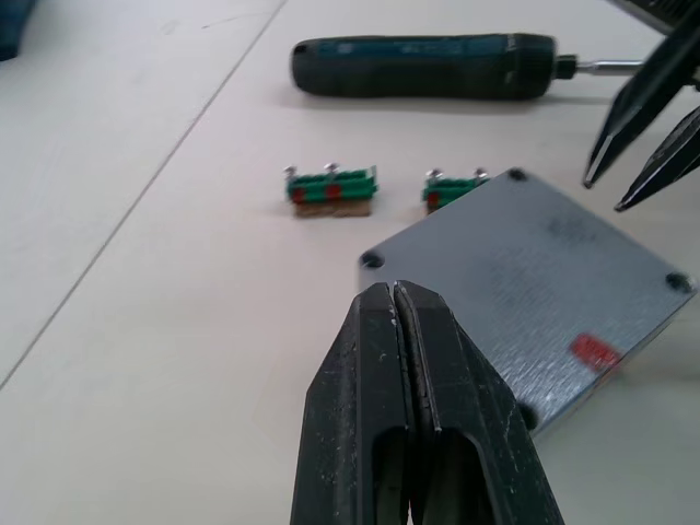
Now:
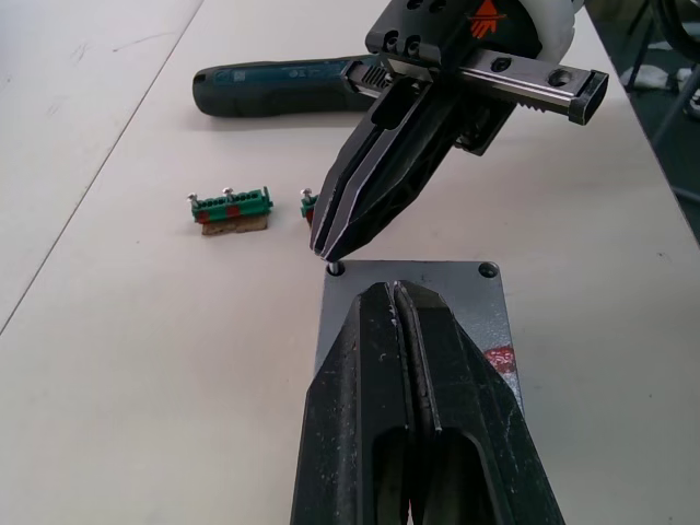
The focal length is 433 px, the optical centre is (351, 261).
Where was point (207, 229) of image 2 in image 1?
[300, 209]
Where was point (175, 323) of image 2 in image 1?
[259, 313]
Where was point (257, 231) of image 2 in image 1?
[357, 217]
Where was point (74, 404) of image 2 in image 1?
[137, 395]
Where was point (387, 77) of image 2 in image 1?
moved
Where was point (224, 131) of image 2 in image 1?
[321, 110]
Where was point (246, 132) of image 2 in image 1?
[344, 113]
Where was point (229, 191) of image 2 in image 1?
[332, 168]
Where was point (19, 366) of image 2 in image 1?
[78, 344]
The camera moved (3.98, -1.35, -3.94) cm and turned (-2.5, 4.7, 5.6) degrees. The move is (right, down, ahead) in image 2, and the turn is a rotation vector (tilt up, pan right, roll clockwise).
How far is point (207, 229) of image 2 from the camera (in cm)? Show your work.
Same point in image 1: (300, 209)
Lens distortion: small
Without the rotation = (300, 209) rotated by (2.5, -4.7, -5.6) degrees = (257, 196)
Shift in x = 257 − 207 = 50 px
Pixels from centre = 257 − 351 = -94 px
Depth = (focal length × move right − pixels from centre × move ahead) ÷ shift = (433 × 3.98 − (-94) × (-3.94)) ÷ 50 = (1723.34 − 370.36) ÷ 50 = 1352.98 ÷ 50 = 27.1 cm
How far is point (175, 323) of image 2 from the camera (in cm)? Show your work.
Same point in image 1: (259, 313)
Lens distortion: small
Without the rotation = (259, 313) rotated by (2.5, -4.7, -5.6) degrees = (226, 305)
Shift in x = 226 − 175 = 51 px
Pixels from centre = 226 − 351 = -125 px
Depth = (focal length × move right − pixels from centre × move ahead) ÷ shift = (433 × 3.98 − (-125) × (-3.94)) ÷ 51 = (1723.34 − 492.5) ÷ 51 = 1230.84 ÷ 51 = 24.1 cm
